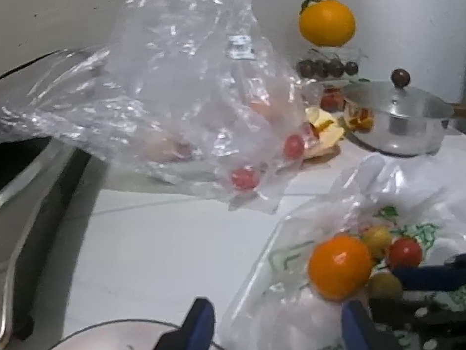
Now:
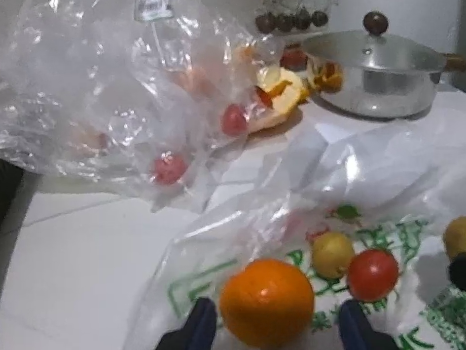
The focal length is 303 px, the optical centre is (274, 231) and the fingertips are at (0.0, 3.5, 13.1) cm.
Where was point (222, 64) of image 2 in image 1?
[287, 102]
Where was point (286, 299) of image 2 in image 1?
[352, 266]
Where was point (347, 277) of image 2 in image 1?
[387, 257]
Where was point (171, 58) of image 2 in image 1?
[253, 92]
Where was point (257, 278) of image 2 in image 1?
[337, 247]
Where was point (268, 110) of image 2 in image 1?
[318, 142]
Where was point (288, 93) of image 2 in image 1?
[331, 130]
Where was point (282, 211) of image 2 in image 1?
[356, 203]
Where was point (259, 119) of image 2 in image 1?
[312, 149]
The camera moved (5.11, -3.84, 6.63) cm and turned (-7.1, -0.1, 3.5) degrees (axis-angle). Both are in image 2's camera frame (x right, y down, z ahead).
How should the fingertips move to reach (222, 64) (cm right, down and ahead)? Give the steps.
Match in image 1: (287, 102)
Lens distortion: too large to triangulate
Estimated depth ~ 23.0 cm
Right of the camera ~ -4.6 cm
Down from the camera ~ -14.3 cm
From the fingertips = (right, down, depth) - fingertips = (-4.6, -14.3, 23.0) - (0.0, 3.5, 13.1) = (-4.6, -17.8, 9.9) cm
If I closed now, would that point be between the fingertips? no
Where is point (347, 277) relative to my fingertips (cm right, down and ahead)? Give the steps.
Match in image 1: (387, 257)
Lens distortion: small
With the camera's turn undone = (387, 257) rotated by (7.1, 0.1, -3.5) degrees = (388, 212)
Disparity in y = 212 - 277 = -65 px
Pixels from centre = 212 - 231 = -19 px
Depth = (focal length * move down - pixels from centre * move ahead) / disparity = (303 * (-3.84) - (-19) * 6.63) / (-65) = (-1163.52 - (-125.97)) / (-65) = -1037.55 / (-65) = 16.0 cm
Right of the camera = (x - centre x) * depth / focal length = (347 - 274) * 16.0 / 303 = 3.9 cm
Down from the camera = (y - centre y) * depth / focal length = (277 - 231) * 16.0 / 303 = 2.4 cm
From the fingertips = (right, down, depth) - fingertips = (3.9, 2.4, 16.0) - (0.0, 3.5, 13.1) = (3.9, -1.1, 2.9) cm
If I closed now, would that point be between the fingertips? no
